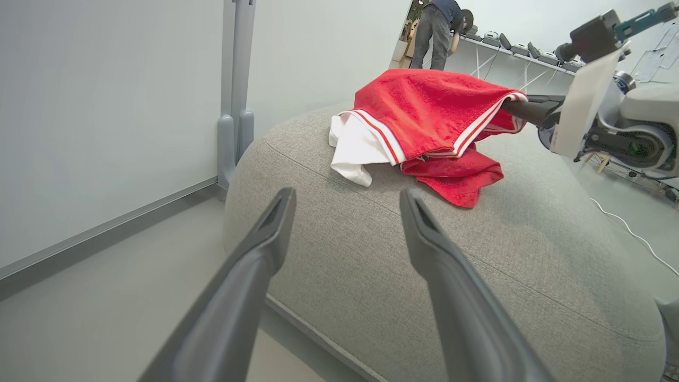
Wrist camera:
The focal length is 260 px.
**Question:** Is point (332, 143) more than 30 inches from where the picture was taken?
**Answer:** no

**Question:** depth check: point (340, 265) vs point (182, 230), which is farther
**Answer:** point (182, 230)

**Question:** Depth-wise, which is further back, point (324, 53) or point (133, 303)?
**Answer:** point (324, 53)

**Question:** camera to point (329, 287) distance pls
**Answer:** 12.1 inches

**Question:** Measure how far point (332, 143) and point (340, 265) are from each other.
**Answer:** 5.8 inches

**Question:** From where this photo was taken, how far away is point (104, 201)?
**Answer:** 16.9 inches

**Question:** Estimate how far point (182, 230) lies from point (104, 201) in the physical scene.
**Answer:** 6.6 inches

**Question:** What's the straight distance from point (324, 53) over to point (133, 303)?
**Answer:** 30.8 inches

